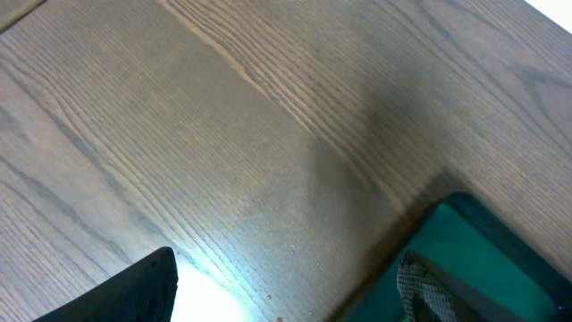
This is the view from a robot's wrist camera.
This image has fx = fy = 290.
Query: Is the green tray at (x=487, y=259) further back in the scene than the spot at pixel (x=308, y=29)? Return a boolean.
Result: False
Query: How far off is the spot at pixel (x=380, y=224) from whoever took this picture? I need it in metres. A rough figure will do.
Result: 0.32 m
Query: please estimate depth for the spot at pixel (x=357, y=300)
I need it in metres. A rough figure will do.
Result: 0.30 m
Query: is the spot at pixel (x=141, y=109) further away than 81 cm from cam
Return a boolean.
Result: False
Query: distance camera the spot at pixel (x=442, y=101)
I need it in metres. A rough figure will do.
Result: 0.36 m
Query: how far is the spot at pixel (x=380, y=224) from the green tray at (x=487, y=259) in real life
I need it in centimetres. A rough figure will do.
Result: 12 cm
